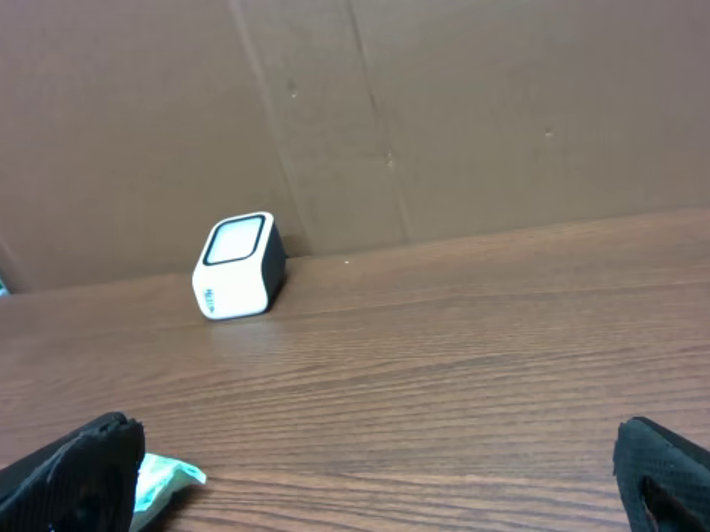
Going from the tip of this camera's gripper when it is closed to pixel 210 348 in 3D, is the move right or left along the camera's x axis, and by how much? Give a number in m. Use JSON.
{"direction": "left", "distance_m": 0.163}

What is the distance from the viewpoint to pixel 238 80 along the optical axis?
0.619 metres

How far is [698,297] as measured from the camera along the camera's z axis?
1.261ft

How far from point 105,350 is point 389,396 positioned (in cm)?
39.5

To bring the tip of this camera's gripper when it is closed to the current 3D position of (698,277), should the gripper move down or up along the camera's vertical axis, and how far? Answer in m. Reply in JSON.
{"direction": "up", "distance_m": 0.024}

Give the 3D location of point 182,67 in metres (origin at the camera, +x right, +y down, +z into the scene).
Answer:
(-0.222, -0.258, 0.635)

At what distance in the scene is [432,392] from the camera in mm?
375

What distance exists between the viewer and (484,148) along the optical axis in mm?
568

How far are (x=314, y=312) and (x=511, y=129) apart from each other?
312 mm

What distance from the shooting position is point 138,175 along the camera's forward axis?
2.446ft

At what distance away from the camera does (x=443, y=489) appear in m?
0.294

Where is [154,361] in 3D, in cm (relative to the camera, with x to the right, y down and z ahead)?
(-22.0, 10.5, 54.5)

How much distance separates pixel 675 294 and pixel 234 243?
0.477 m

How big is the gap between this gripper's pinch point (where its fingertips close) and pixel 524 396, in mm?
281

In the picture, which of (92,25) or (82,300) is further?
(82,300)

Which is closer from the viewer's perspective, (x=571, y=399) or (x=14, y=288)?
(x=571, y=399)

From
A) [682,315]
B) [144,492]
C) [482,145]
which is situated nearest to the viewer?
[144,492]

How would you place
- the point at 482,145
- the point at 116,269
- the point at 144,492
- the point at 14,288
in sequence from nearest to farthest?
the point at 144,492 < the point at 482,145 < the point at 116,269 < the point at 14,288

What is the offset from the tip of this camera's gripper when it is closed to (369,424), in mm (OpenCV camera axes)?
(5, 86, 269)

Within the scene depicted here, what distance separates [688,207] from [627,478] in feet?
1.856

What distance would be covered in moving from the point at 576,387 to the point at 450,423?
0.310ft

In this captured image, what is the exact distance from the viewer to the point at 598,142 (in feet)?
1.727

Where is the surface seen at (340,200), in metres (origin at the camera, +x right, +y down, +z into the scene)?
(-0.018, -0.090, 0.658)

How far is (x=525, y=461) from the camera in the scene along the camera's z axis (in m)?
0.294

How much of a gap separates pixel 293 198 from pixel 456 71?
0.276 m

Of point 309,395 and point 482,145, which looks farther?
point 482,145

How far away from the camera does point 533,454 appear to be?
297 mm
